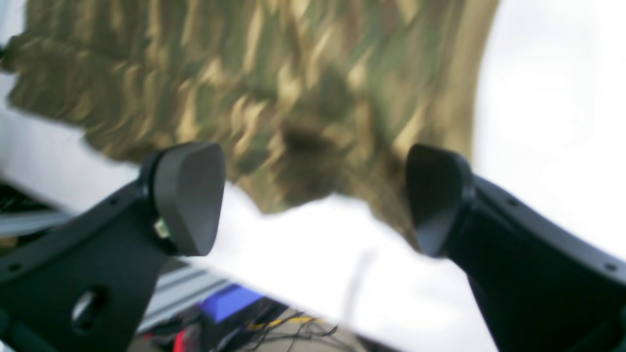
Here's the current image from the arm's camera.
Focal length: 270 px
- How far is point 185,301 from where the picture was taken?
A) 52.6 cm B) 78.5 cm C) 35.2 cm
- C) 35.2 cm
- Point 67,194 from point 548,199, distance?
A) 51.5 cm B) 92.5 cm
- A) 51.5 cm
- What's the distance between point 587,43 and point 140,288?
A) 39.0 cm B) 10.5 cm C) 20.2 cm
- C) 20.2 cm
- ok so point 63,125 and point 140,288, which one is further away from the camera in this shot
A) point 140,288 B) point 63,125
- B) point 63,125
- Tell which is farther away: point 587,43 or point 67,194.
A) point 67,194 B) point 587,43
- A) point 67,194
